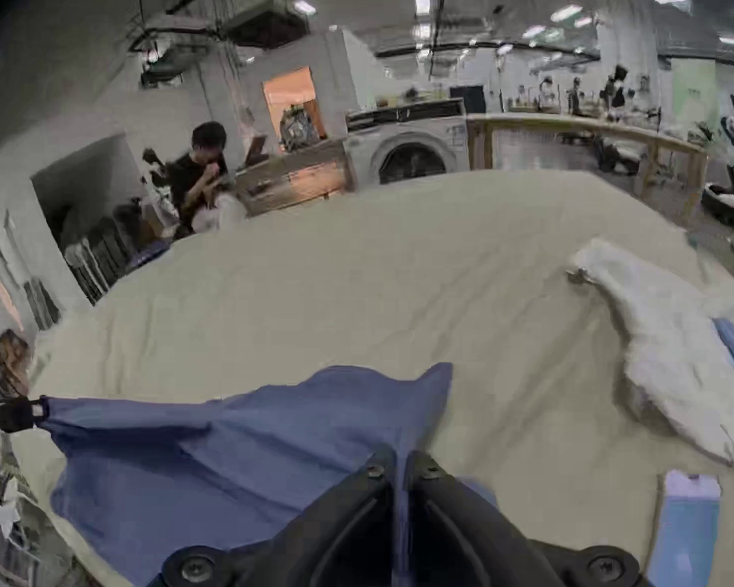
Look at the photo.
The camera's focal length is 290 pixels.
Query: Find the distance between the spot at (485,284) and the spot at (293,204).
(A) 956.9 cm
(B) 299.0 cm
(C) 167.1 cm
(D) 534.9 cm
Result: (C) 167.1 cm
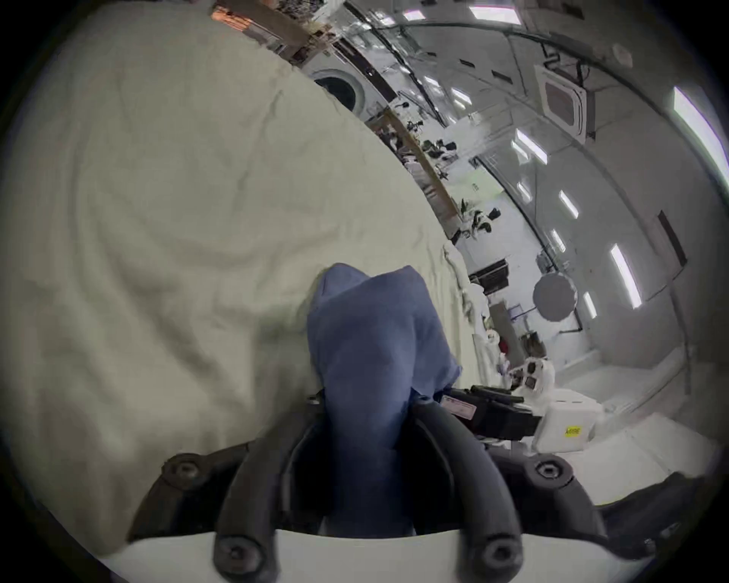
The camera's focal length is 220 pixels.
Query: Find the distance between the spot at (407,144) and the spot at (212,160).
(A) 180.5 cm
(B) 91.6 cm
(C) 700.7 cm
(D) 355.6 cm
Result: (A) 180.5 cm
